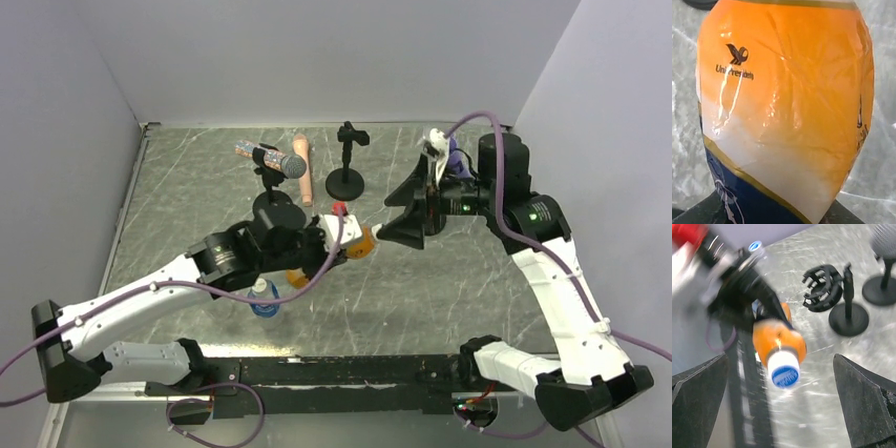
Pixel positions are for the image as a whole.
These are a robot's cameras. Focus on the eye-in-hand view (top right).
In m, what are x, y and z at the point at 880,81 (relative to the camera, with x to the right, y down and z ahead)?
(0.114, -0.036, 0.403)

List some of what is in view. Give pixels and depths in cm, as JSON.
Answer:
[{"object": "orange bottle", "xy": [786, 93], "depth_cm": 7.7}]

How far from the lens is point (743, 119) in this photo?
8.0 centimetres

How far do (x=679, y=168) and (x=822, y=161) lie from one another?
0.367 m

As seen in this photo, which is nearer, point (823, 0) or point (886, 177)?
point (823, 0)

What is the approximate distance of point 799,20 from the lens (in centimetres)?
7.9

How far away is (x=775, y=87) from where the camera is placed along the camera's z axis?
0.077 meters

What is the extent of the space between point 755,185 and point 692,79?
0.384m

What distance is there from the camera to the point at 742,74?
0.080 meters

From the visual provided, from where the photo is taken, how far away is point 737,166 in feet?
0.270

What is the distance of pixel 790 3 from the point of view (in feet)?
0.263

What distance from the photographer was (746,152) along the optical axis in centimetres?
8.0

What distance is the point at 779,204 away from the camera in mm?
82

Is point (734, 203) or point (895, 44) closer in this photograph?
point (734, 203)

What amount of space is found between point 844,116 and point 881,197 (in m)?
0.316

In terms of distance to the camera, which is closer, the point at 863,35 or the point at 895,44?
the point at 863,35

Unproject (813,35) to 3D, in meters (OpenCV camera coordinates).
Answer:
(0.007, -0.017, 0.079)

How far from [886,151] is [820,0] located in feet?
1.067
